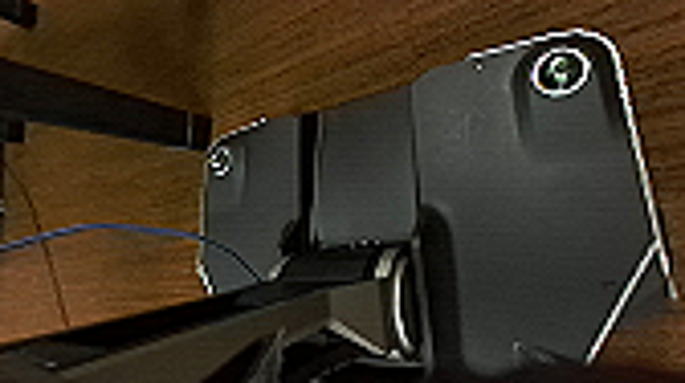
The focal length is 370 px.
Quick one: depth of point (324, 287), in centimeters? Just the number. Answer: 34.7
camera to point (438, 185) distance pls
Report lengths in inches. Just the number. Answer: 18.4
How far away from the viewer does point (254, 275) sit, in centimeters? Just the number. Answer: 59.3
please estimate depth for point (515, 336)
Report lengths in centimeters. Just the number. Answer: 41.4
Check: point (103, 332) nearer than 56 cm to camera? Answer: Yes.
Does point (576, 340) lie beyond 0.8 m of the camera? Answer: No.
